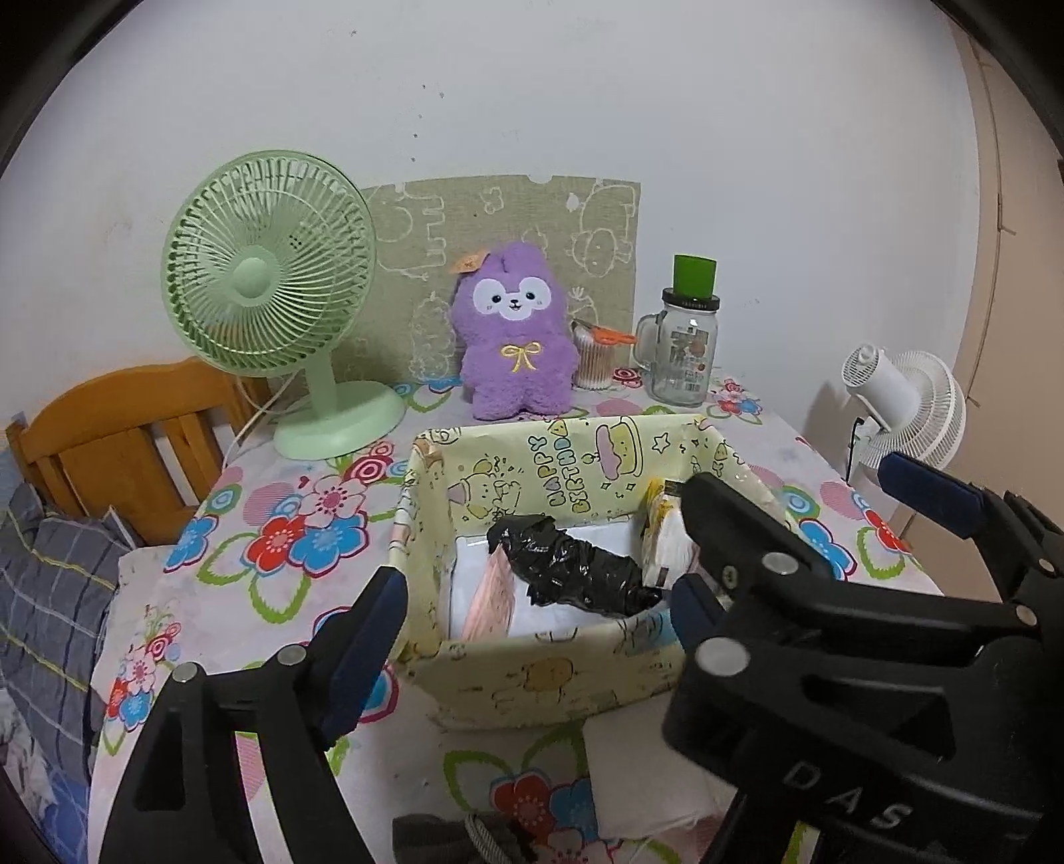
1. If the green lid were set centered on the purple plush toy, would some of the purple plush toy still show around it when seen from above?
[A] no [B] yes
[B]
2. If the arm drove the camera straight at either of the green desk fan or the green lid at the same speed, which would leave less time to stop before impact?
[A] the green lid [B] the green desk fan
[B]
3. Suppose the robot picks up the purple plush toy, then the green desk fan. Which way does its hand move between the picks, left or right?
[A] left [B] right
[A]
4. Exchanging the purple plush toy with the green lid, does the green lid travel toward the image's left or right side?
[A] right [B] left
[B]
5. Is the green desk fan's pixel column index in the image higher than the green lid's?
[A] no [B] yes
[A]
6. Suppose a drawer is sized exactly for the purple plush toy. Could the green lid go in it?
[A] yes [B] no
[A]
